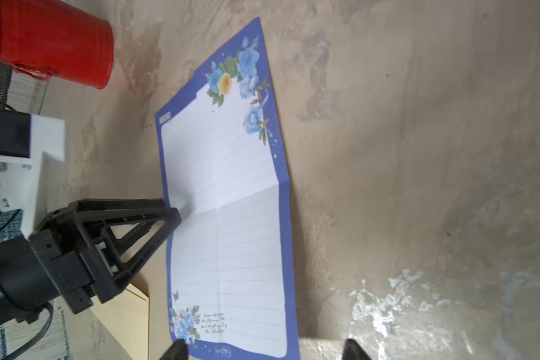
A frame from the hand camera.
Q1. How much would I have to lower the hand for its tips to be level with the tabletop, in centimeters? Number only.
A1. 9.0

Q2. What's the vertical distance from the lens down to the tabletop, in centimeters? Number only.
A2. 16.1

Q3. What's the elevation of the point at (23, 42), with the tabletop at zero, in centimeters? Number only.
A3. 9.8

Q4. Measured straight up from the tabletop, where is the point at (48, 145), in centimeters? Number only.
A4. 11.2

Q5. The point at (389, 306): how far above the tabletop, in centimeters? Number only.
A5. 0.0

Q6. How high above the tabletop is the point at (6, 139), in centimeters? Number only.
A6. 13.5

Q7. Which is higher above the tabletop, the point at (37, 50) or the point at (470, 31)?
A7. point at (37, 50)

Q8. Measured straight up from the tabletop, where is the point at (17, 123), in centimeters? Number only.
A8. 12.8

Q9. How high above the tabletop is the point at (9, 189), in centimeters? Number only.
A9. 13.4

